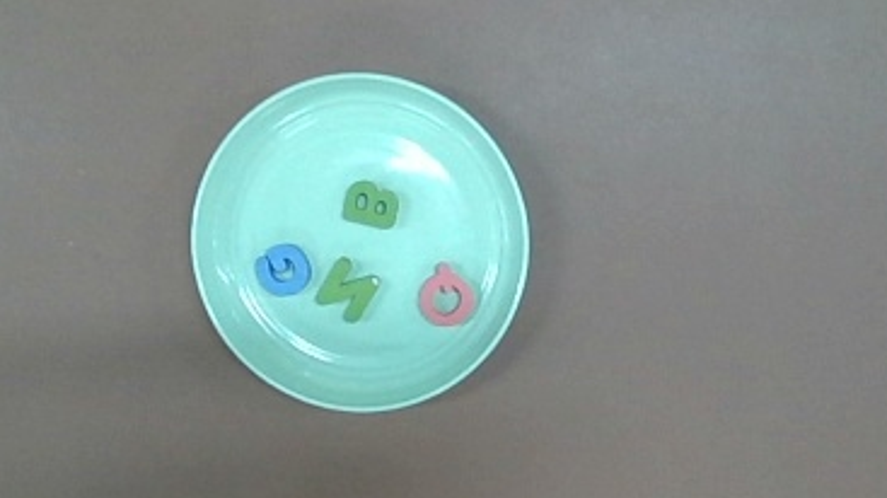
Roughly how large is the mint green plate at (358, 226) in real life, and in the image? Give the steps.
Real size ≈ 19.9 cm
Edges: (239, 122), (480, 363)
Size in the image = √((480 - 239)² + (363 - 122)²) = 341 px
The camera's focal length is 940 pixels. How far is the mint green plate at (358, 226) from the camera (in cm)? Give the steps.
Distance = focal length × real size / size in the image = 940 × 19.9 / 341 = 54.9 cm
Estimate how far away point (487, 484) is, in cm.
59.9
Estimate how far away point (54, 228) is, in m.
0.58
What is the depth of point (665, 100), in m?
0.55
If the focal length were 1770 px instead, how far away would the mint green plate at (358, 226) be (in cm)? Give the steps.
Distance = focal length × real size / size in the image = 1770 × 19.9 / 341 = 103.3 cm
